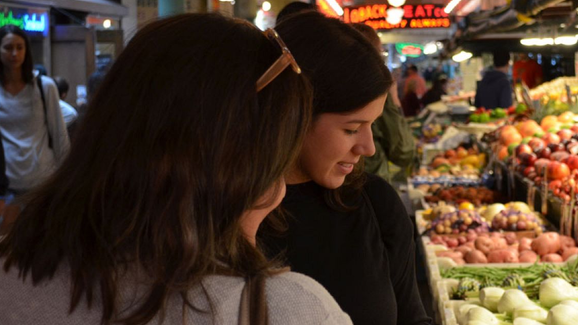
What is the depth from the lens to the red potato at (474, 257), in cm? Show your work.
Edge pixels: (463, 256), (486, 256)
Actual size across the line of sight ≈ 14.1 cm
Size in pixels = 486 − 463 = 23 px
Focal length ≈ 880 px
Depth = focal length × actual size ÷ size in pixels = 880 × 14.1 ÷ 23 = 539.5 cm
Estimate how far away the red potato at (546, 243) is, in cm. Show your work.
Edge pixels: (531, 244), (561, 244)
Actual size across the line of sight ≈ 18.2 cm
Size in pixels = 561 − 531 = 30 px
Depth = focal length × actual size ÷ size in pixels = 880 × 18.2 ÷ 30 = 533.9 cm
